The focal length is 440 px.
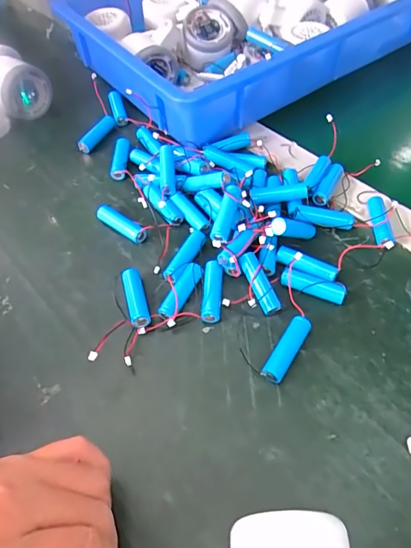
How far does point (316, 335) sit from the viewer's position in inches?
12.85

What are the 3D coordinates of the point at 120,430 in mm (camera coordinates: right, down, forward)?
(-56, 103, 298)

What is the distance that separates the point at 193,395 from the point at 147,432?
3.8 centimetres

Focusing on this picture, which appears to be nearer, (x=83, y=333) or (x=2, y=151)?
(x=83, y=333)

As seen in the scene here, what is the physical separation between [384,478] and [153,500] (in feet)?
0.46

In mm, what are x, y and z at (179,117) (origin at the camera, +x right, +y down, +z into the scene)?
(-24, -144, 397)

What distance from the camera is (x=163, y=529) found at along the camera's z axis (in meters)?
0.26

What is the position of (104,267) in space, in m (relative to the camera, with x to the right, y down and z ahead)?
(-0.085, -0.006, 0.373)

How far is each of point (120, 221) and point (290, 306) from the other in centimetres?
16.6

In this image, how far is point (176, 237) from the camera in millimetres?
388

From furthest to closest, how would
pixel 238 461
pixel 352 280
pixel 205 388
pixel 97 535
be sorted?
pixel 352 280 → pixel 205 388 → pixel 238 461 → pixel 97 535

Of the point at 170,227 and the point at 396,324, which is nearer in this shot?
the point at 396,324

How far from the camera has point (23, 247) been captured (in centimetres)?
38.9

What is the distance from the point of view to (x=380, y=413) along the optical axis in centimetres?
29.0

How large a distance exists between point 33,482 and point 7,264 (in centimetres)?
21.8

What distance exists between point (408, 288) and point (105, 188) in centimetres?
28.8

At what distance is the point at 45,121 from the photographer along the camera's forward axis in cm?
49.6

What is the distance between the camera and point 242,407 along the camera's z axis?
301 millimetres

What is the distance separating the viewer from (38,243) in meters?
0.39

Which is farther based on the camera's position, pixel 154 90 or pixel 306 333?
pixel 154 90

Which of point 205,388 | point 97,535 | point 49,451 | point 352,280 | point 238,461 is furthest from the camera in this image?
point 352,280

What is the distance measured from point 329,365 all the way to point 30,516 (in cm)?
20.4

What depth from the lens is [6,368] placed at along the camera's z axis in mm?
322
